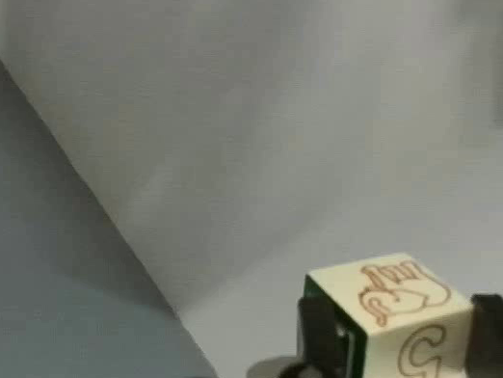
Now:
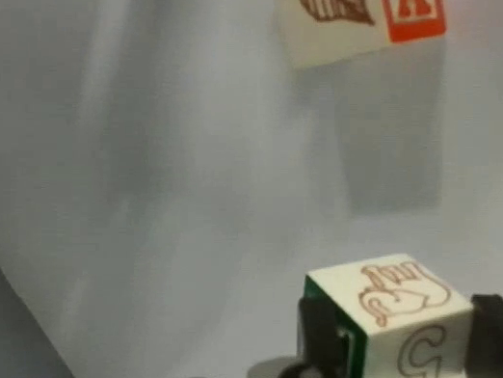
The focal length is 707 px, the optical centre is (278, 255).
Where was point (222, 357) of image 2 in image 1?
[320, 249]
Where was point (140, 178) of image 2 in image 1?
[256, 75]
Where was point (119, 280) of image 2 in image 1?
[212, 171]
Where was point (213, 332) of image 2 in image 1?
[314, 225]
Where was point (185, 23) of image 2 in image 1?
out of view
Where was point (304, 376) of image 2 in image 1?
on the gripper
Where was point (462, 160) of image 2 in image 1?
out of view
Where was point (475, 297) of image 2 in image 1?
on the gripper
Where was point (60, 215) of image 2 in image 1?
[149, 104]
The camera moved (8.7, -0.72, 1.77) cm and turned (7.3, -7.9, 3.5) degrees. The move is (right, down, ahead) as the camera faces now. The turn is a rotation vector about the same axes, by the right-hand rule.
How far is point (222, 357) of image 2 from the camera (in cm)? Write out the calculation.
In image 1: (320, 249)
Lens distortion: small
Without the rotation = (320, 249) rotated by (-7.3, 7.9, -3.5) degrees = (422, 335)
Shift in x = 422 − 222 = 200 px
Pixels from centre = 422 − 278 = 144 px
Depth = (focal length × move right − pixels from centre × move ahead) ÷ shift = (707 × 8.7 − 144 × 1.77) ÷ 200 = (6150.9 − 254.88) ÷ 200 = 5896.02 ÷ 200 = 29.5 cm
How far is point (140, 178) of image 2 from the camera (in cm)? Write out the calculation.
In image 1: (256, 75)
Lens distortion: small
Without the rotation = (256, 75) rotated by (-7.3, 7.9, -3.5) degrees = (345, 167)
Shift in x = 345 − 140 = 205 px
Pixels from centre = 345 − 278 = 67 px
Depth = (focal length × move right − pixels from centre × move ahead) ÷ shift = (707 × 8.7 − 67 × 1.77) ÷ 205 = (6150.9 − 118.59) ÷ 205 = 6032.31 ÷ 205 = 29.4 cm
